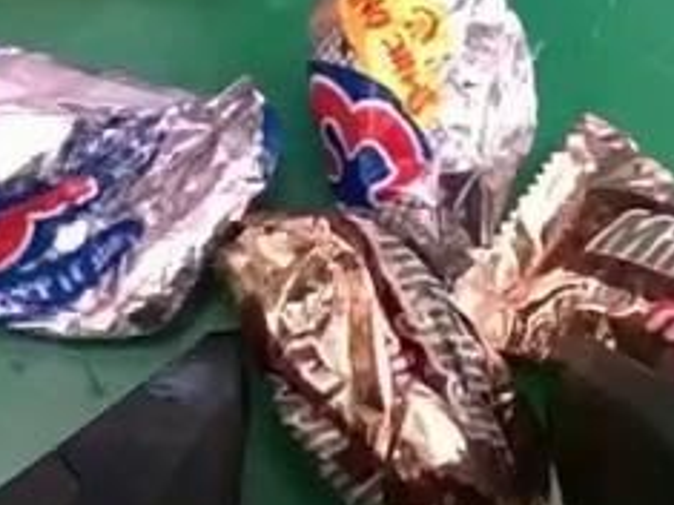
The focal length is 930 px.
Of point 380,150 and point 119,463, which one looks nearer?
point 119,463

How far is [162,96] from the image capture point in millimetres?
103

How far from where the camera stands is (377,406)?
0.093m

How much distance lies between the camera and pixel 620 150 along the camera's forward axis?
0.113 m

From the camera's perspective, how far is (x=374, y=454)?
3.61 inches

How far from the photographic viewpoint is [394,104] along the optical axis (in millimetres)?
102

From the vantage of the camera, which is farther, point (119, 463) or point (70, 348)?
point (70, 348)

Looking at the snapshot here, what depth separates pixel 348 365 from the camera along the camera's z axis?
0.308ft

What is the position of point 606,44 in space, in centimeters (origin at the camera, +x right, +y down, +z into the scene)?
(3.8, -2.9, 13.1)

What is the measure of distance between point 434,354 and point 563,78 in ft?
0.170

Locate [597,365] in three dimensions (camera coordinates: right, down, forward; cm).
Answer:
(2.7, 1.2, 9.7)

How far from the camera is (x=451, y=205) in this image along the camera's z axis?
0.340 feet

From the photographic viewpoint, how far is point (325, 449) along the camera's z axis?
0.095 m

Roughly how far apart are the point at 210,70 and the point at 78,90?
23mm

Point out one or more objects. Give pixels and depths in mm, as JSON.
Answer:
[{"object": "gold-brown candy", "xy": [385, 383], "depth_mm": 93}]

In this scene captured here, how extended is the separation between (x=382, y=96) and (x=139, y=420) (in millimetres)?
44

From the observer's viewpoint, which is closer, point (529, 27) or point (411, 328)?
point (411, 328)

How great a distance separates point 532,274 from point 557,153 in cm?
1.7
